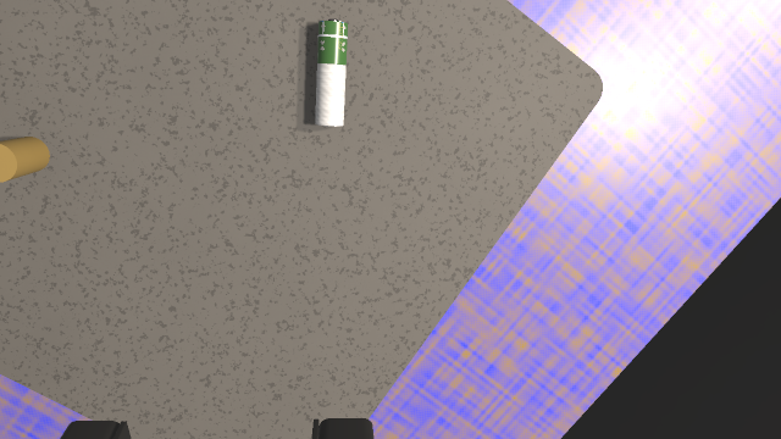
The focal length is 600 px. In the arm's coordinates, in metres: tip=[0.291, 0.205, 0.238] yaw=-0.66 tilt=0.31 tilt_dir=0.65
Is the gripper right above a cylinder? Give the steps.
Cylinder: pixel (22, 157)
Where the gripper would land: (287, 198)
Error right in the image ≈ -0.116 m
Error up in the image ≈ 0.025 m
Image right, in the arm's axes = (cos(yaw), sin(yaw)) = (cos(-0.66), sin(-0.66)) = (0.790, -0.613)
Image up, in the arm's axes = (-sin(yaw), cos(yaw)) = (0.613, 0.790)
Move = error right × image right + error up × image up = -0.116 × (0.790, -0.613) + 0.025 × (0.613, 0.790) = (-0.076, 0.091) m
New position = tip + move = (0.291, 0.205) + (-0.076, 0.091) = (0.215, 0.296) m
Distance to move = √((-0.076)² + 0.091²) = 0.119 m
Lined up (within 0.02 m)? 0.119 ≥ 0.02, so no
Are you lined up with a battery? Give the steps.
Battery: pixel (331, 72)
Where the gripper would land: (287, 198)
Error right in the image ≈ 0.023 m
Error up in the image ≈ 0.065 m
Image right, in the arm's axes = (cos(yaw), sin(yaw)) = (cos(-0.66), sin(-0.66)) = (0.790, -0.613)
Image up, in the arm's axes = (-sin(yaw), cos(yaw)) = (0.613, 0.790)
Move = error right × image right + error up × image up = 0.023 × (0.790, -0.613) + 0.065 × (0.613, 0.790) = (0.058, 0.037) m
New position = tip + move = (0.291, 0.205) + (0.058, 0.037) = (0.349, 0.242) m
Distance to move = √(0.058² + 0.037²) = 0.069 m
Lined up (within 0.02 m)? 0.069 ≥ 0.02, so no
